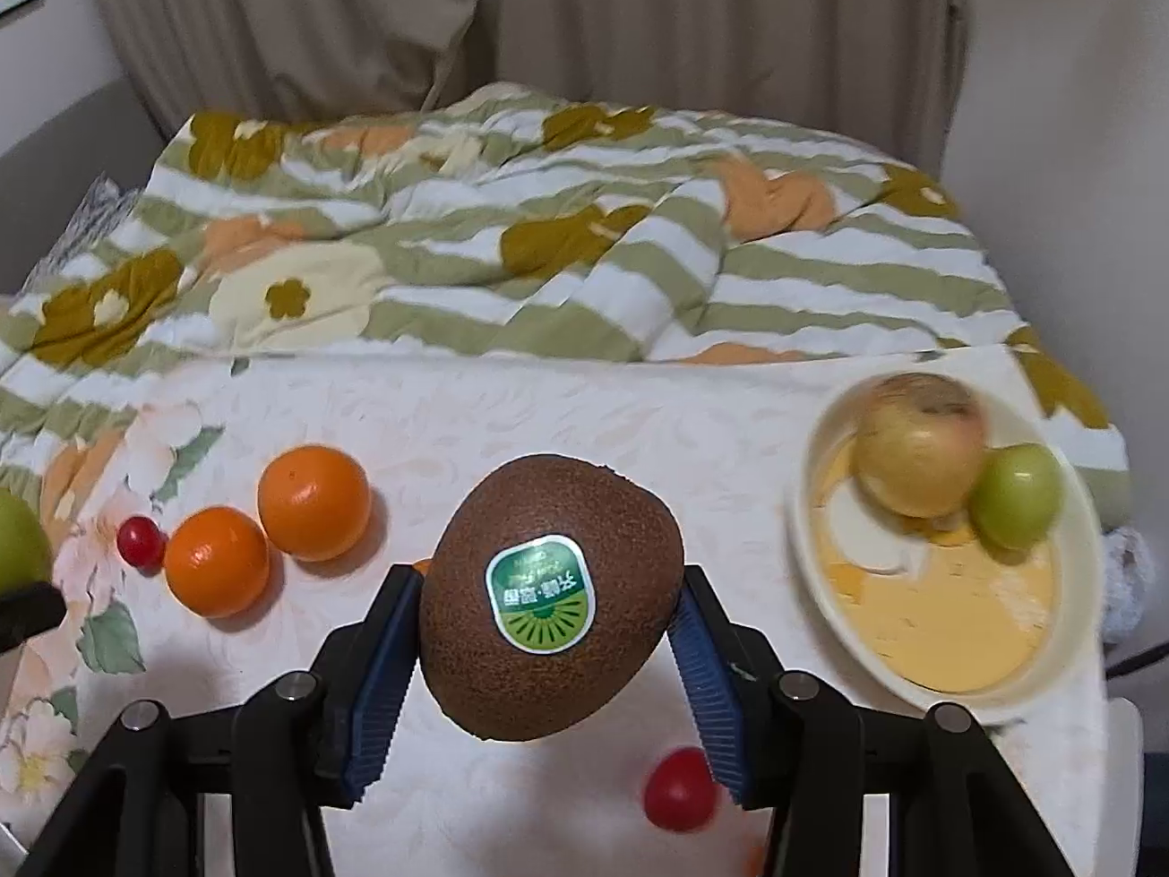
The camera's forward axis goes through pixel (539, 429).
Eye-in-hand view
Find the kiwi in the camera frame (x forward, y right, z up) and report its coordinates in m.
(0.094, 0.002, -0.024)
